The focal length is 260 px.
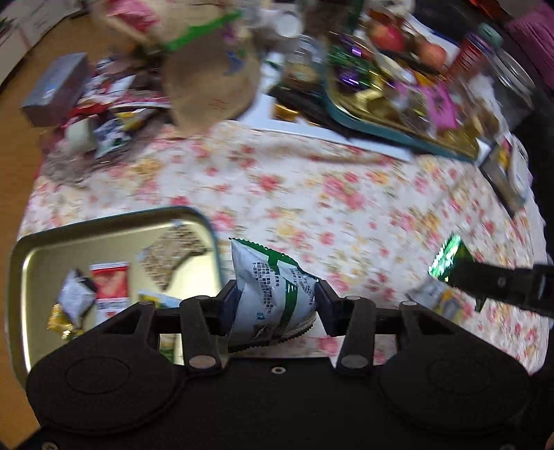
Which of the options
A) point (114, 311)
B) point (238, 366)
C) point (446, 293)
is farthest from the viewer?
point (446, 293)

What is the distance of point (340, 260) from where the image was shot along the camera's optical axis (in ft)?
0.92

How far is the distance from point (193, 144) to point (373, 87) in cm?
23.9

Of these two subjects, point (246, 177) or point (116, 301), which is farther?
point (246, 177)

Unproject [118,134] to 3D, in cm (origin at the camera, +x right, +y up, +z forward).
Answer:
(-20.6, 11.6, 26.8)

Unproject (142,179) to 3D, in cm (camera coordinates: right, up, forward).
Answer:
(-16.3, 5.4, 27.2)

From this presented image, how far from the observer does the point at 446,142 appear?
0.31m

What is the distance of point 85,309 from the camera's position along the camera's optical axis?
8.41 inches

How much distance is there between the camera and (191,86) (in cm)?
26.2

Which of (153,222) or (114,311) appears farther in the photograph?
(153,222)

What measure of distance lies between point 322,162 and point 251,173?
91 mm

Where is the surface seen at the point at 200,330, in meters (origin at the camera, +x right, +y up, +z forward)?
(-0.025, -0.034, 0.076)

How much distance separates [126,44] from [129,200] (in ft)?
0.96

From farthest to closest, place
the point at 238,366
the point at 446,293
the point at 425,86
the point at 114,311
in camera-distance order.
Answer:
1. the point at 425,86
2. the point at 446,293
3. the point at 114,311
4. the point at 238,366

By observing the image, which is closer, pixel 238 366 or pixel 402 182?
pixel 238 366

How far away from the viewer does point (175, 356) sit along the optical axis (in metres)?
0.22

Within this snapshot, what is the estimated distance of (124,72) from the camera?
29.3cm

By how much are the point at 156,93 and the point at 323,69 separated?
225 millimetres

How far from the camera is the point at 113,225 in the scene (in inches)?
9.92

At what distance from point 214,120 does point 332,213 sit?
0.615ft

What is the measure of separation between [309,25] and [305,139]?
0.26m

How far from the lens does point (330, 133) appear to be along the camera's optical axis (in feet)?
1.03

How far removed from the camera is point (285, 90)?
32.1cm
